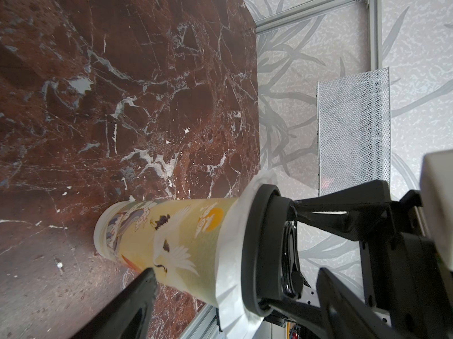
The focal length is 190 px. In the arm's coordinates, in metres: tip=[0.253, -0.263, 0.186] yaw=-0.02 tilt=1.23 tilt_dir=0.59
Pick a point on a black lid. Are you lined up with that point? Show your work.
Black lid: pixel (259, 235)
Where the gripper would land if lowered straight down: (52, 240)
Offset right in the picture ≈ 0.022 m
Offset up in the picture ≈ 0.015 m
Picture right, in the arm's axes = (cos(yaw), sin(yaw)) = (cos(-0.02), sin(-0.02)) = (1.000, -0.020)
Picture up, in the arm's axes = (-sin(yaw), cos(yaw)) = (0.020, 1.000)
Move = offset right × picture right + offset up × picture up = 0.022 × (1.000, -0.020) + 0.015 × (0.020, 1.000) = (0.022, 0.015) m
New position = tip + move = (0.253, -0.263) + (0.022, 0.015) = (0.275, -0.248) m
Length of the move = √(0.022² + 0.015²) = 0.027 m
Lined up (within 0.02 m)? 0.027 ≥ 0.02, so no
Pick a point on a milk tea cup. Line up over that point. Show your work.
Milk tea cup: pixel (171, 235)
Where the gripper would land if lowered straight down: (52, 240)
Offset right in the picture ≈ 0.024 m
Offset up in the picture ≈ 0.008 m
Picture right, in the arm's axes = (cos(yaw), sin(yaw)) = (cos(-0.02), sin(-0.02)) = (1.000, -0.020)
Picture up, in the arm's axes = (-sin(yaw), cos(yaw)) = (0.020, 1.000)
Move = offset right × picture right + offset up × picture up = 0.024 × (1.000, -0.020) + 0.008 × (0.020, 1.000) = (0.024, 0.008) m
New position = tip + move = (0.253, -0.263) + (0.024, 0.008) = (0.277, -0.255) m
Length of the move = √(0.024² + 0.008²) = 0.025 m
Lined up before moving (within 0.02 m)? 0.025 ≥ 0.02, so no
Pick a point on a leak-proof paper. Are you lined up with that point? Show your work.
Leak-proof paper: pixel (231, 264)
Where the gripper would land if lowered straight down: (52, 240)
Offset right in the picture ≈ 0.010 m
Offset up in the picture ≈ 0.001 m
Picture right, in the arm's axes = (cos(yaw), sin(yaw)) = (cos(-0.02), sin(-0.02)) = (1.000, -0.020)
Picture up, in the arm's axes = (-sin(yaw), cos(yaw)) = (0.020, 1.000)
Move = offset right × picture right + offset up × picture up = 0.010 × (1.000, -0.020) + 0.001 × (0.020, 1.000) = (0.010, 0.001) m
New position = tip + move = (0.253, -0.263) + (0.010, 0.001) = (0.263, -0.262) m
Length of the move = √(0.010² + 0.001²) = 0.010 m
Lined up (within 0.02 m)? 0.010 < 0.02, so yes
